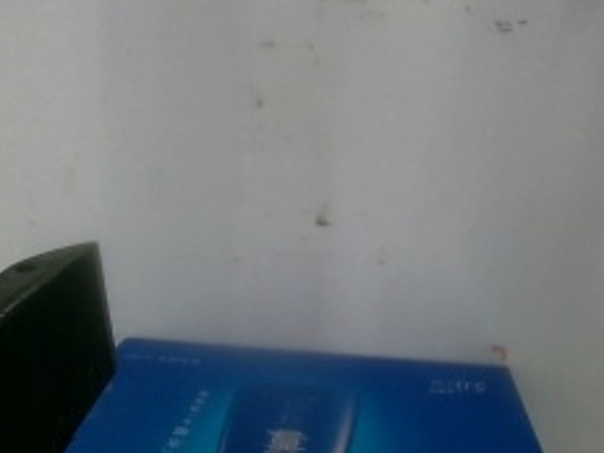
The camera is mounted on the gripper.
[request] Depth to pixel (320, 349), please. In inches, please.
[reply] 13.8
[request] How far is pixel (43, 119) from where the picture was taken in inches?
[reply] 13.2
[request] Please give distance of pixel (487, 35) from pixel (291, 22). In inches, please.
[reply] 4.1
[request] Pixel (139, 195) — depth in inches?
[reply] 13.4
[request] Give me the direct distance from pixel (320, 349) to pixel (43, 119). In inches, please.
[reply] 8.4
